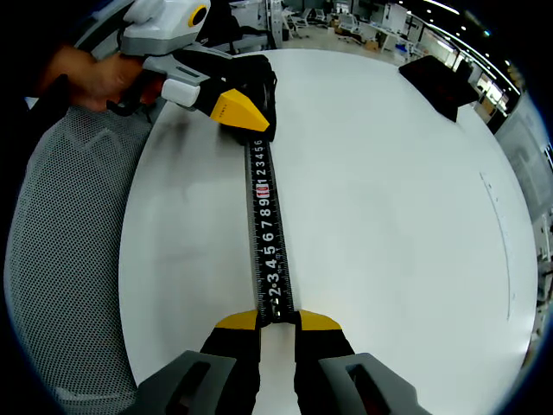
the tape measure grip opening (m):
0.022
